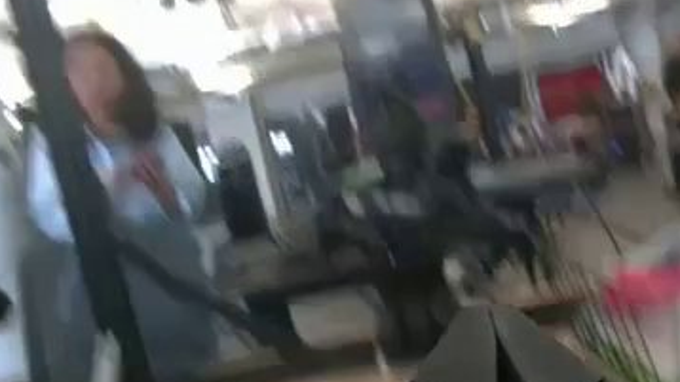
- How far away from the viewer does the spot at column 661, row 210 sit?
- 4.42m
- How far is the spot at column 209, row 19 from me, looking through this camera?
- 4.27m
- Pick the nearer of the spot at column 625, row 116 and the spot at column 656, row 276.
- the spot at column 656, row 276
